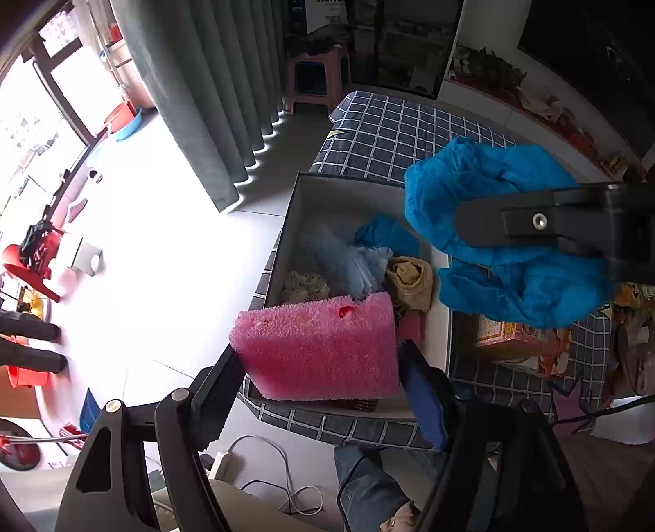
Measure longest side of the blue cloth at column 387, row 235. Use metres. 0.085
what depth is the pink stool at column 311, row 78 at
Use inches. 41.7
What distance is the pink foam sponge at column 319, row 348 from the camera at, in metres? 0.092
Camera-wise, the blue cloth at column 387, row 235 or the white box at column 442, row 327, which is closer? white box
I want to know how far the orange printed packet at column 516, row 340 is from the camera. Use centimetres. 18.7
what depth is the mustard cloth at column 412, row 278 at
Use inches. 11.1
